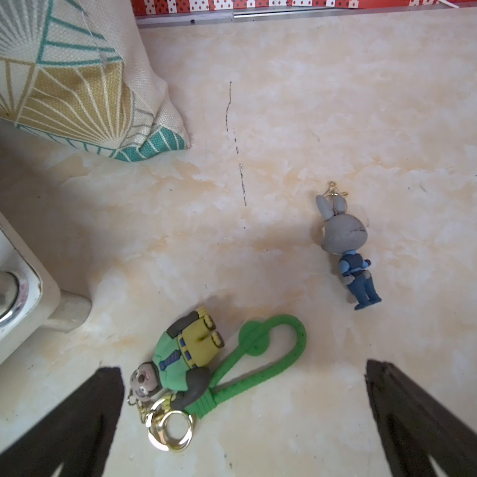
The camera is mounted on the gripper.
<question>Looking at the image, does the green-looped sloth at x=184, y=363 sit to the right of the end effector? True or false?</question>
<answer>False</answer>
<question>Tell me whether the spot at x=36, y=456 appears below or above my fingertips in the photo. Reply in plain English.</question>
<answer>In the photo, the spot at x=36, y=456 is below the fingertips.</answer>
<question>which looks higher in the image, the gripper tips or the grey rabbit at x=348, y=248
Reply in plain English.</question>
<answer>The grey rabbit at x=348, y=248 is higher in the image.</answer>
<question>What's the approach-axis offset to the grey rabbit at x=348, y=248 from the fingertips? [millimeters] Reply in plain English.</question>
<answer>Depth-wise, along the approach, the grey rabbit at x=348, y=248 lies in front of the fingers by 110 millimeters.</answer>
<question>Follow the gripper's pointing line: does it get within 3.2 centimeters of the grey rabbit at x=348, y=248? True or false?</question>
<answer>False</answer>
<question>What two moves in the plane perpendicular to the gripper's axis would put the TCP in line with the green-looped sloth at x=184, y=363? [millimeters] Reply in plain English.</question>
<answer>Aligning the claw with the green-looped sloth at x=184, y=363 in the gripper's frame takes 39 millimeters to the left and 59 millimeters down.</answer>
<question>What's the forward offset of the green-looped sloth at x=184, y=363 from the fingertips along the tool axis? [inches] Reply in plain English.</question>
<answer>For the fingertips to be even with the green-looped sloth at x=184, y=363, the arm must advance 2.2 inches.</answer>
